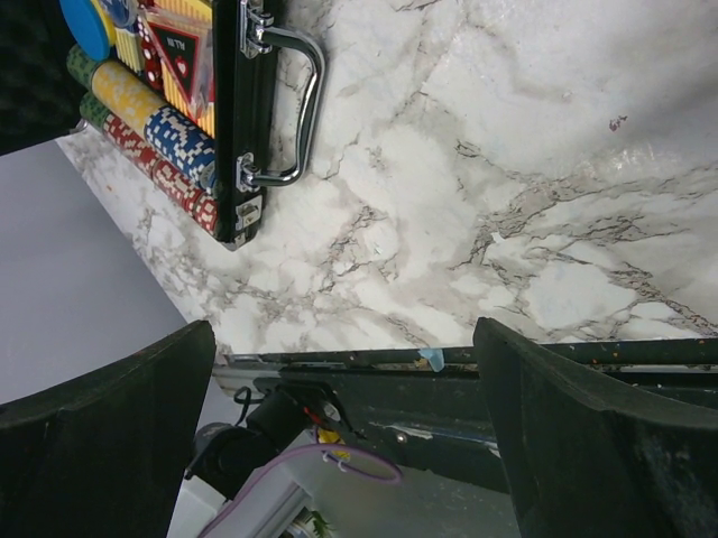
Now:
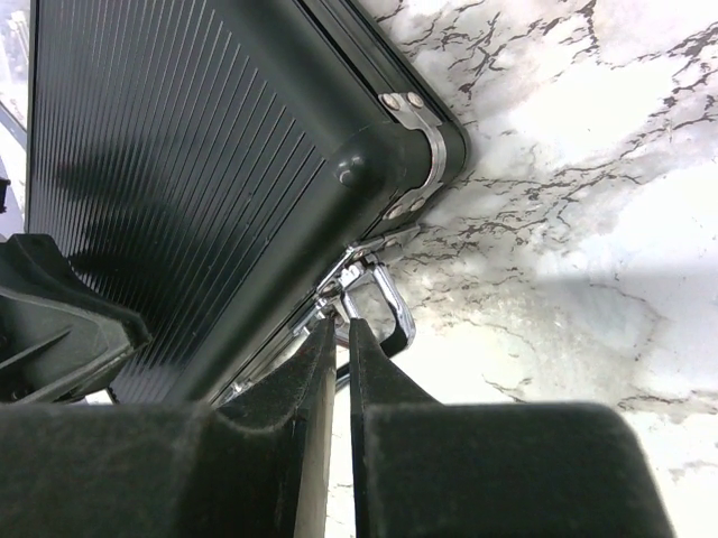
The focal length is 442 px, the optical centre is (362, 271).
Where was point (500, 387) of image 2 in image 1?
[406, 5]
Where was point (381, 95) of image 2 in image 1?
out of view
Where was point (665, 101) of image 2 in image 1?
out of view
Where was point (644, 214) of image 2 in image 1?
out of view
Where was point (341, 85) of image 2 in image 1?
out of view
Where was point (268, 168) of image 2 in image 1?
out of view
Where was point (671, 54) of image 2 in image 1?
out of view
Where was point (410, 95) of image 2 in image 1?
out of view
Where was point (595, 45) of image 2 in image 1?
out of view
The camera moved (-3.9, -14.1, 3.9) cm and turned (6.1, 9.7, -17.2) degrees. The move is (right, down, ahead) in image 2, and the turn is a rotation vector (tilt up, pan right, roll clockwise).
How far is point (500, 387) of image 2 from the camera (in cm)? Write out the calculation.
Same point in image 1: (406, 5)
Lens distortion: small
Without the rotation = (406, 5) rotated by (-6.1, -9.7, 17.2) degrees = (396, 80)
Shift in y = 80 − 387 = -307 px
Pixels from centre = 80 − 271 = -191 px
Depth = (focal length × move down − pixels from centre × move ahead) ÷ shift = (442 × (-14.1) − (-191) × 3.9) ÷ (-307) = (-6232.2 − (-744.9)) ÷ (-307) = -5487.3 ÷ (-307) = 17.9 cm
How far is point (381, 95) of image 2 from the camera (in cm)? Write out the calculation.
Same point in image 1: out of view, so can't triangulate
Estimated depth ≈ 12.6 cm
